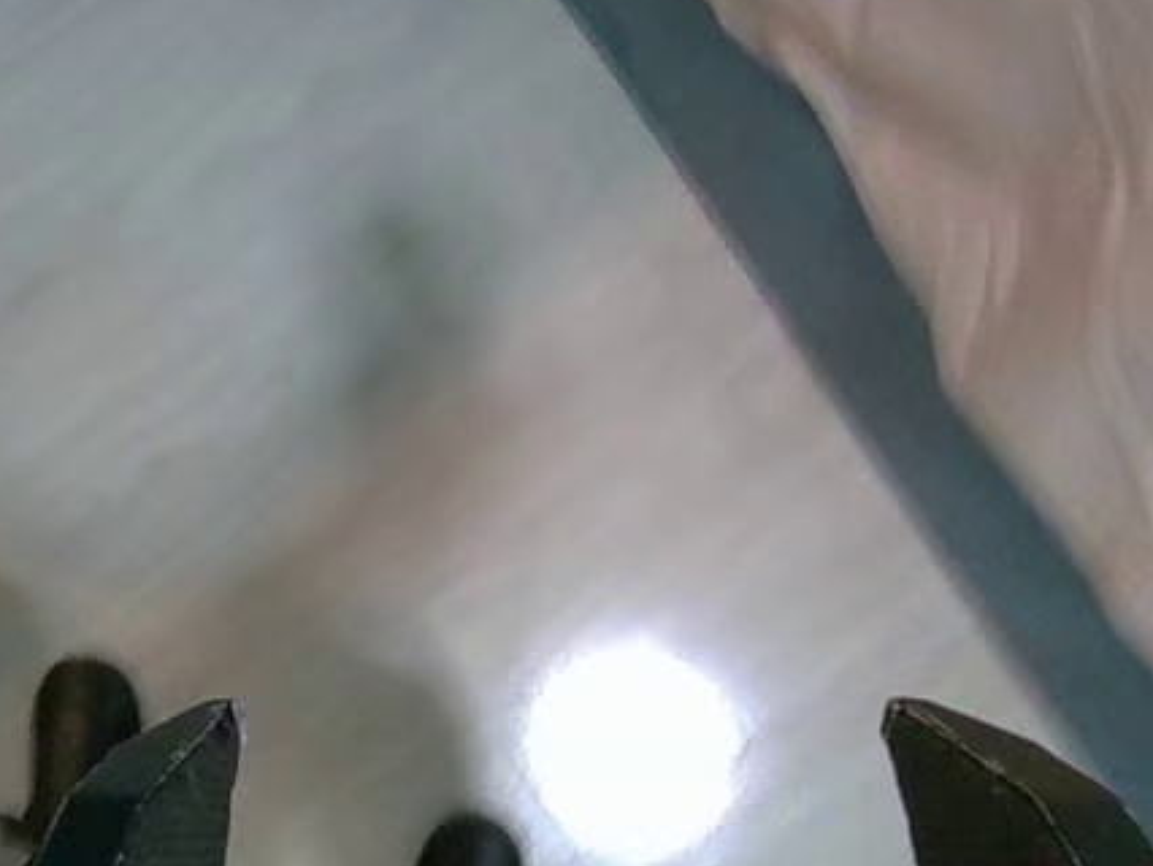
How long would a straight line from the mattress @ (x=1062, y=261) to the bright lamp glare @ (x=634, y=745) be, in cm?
Roughly 37.5 cm in a straight line.
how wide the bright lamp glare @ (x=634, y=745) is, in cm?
It's about 13.8 cm across.
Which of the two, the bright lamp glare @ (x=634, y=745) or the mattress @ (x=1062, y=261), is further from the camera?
The bright lamp glare.
